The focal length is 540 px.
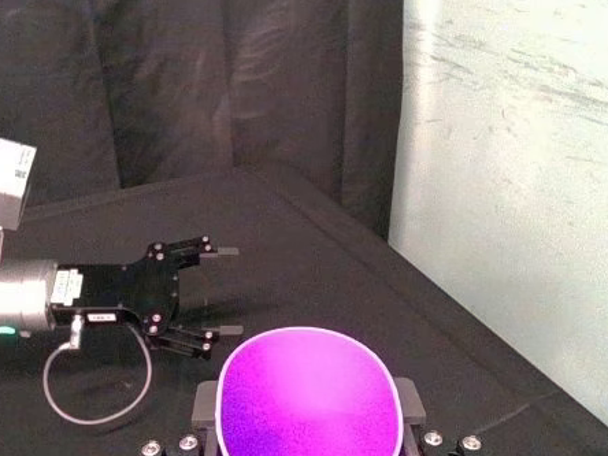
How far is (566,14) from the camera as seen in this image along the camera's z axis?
2.351 ft

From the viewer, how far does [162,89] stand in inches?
32.02

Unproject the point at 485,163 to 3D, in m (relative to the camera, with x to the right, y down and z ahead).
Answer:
(0.297, -0.106, 0.908)

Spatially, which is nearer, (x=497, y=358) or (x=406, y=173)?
(x=497, y=358)

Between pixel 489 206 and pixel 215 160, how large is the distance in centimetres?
46.4

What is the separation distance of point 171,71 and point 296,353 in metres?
0.724

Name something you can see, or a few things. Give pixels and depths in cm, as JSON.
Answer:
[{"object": "purple cup", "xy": [308, 418], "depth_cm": 17.3}]

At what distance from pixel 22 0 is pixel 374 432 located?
0.725m

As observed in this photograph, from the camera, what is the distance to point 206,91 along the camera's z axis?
841 millimetres

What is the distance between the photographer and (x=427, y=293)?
61.7 centimetres

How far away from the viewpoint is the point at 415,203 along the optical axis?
1.110 m

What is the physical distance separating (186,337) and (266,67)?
0.556 m

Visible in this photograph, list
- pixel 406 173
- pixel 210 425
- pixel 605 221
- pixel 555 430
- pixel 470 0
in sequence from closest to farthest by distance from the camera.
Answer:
pixel 210 425
pixel 555 430
pixel 605 221
pixel 470 0
pixel 406 173

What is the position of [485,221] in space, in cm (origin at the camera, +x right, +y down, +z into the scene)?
(30.6, -1.2, 93.7)

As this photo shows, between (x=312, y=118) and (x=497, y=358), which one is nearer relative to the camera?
(x=497, y=358)

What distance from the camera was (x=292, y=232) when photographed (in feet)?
2.395

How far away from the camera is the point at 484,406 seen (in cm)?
48.0

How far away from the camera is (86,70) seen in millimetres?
737
